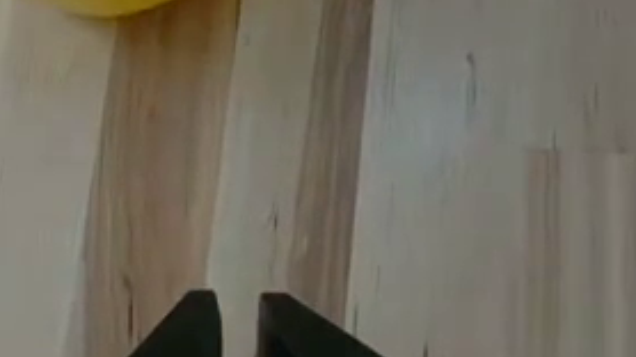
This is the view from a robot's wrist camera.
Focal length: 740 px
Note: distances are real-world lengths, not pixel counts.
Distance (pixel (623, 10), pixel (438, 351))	12.0 centimeters.
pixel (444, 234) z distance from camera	23.5 centimeters.
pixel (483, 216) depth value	23.6 centimeters.
